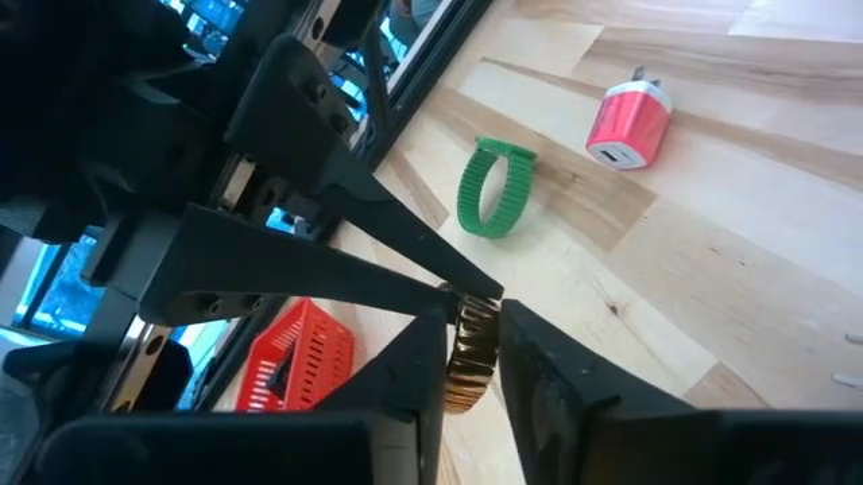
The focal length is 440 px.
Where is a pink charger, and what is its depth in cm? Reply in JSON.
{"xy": [627, 124], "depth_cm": 21.2}
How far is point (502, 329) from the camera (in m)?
0.10
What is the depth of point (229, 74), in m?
0.11
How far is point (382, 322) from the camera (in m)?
0.37
